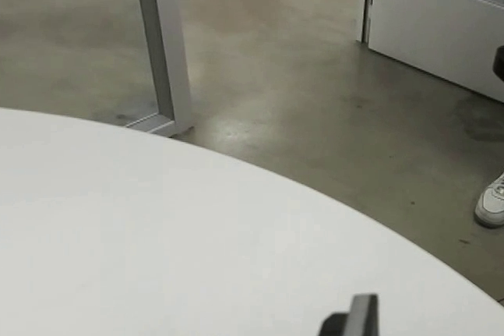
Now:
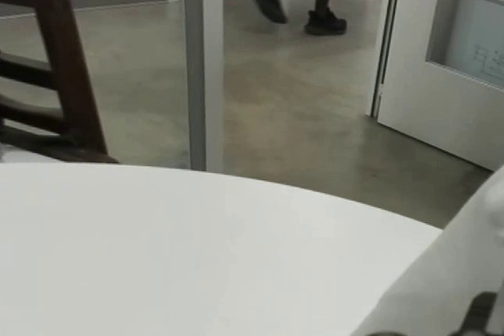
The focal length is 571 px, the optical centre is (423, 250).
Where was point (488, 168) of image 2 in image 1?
[485, 94]
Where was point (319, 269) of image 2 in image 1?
[65, 226]
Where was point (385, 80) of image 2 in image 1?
[374, 1]
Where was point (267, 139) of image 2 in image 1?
[248, 71]
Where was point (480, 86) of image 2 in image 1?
[473, 2]
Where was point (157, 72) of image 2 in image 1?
[132, 3]
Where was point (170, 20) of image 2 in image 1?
out of view
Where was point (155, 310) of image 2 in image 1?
out of view
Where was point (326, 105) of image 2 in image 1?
[314, 32]
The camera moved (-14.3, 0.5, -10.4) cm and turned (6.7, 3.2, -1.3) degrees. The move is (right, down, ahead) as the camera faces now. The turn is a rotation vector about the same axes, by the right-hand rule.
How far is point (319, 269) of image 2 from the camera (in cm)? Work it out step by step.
In image 1: (65, 226)
Lens distortion: small
With the camera's turn undone = (65, 226) rotated by (-6.7, -3.2, 1.3) degrees = (18, 284)
Disparity in x = 18 − 319 = -301 px
Pixels from centre = 18 − 423 = -405 px
Depth = (focal length × move right − pixels from centre × move ahead) / disparity = (571 × (-14.3) − (-405) × (-10.4)) / (-301) = (-8165.3 − 4212) / (-301) = -12377.3 / (-301) = 41.1 cm
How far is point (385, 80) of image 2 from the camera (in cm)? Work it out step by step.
In image 1: (374, 1)
Lens distortion: small
With the camera's turn undone = (374, 1) rotated by (-6.7, -3.2, 1.3) degrees = (349, 74)
Disparity in x = 349 − 385 = -36 px
Pixels from centre = 349 − 423 = -74 px
Depth = (focal length × move right − pixels from centre × move ahead) / disparity = (571 × (-14.3) − (-74) × (-10.4)) / (-36) = (-8165.3 − 769.6) / (-36) = -8934.9 / (-36) = 248.2 cm
